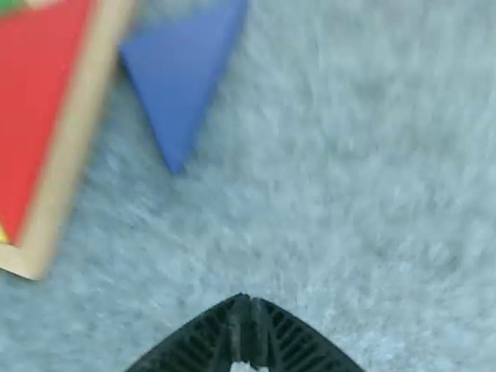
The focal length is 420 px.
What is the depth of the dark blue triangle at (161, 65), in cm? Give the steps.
True span ~ 3.3 cm
Endpoints: (121, 49), (215, 88)
Apparent span = sqrt((215 - 121)**2 + (88 - 49)**2) = 102 px
Distance = focal length * true span / apparent span = 420 * 3.3 / 102 = 13.6 cm
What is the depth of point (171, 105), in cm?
14.7
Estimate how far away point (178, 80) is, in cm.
14.6
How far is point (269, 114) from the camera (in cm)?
15.7
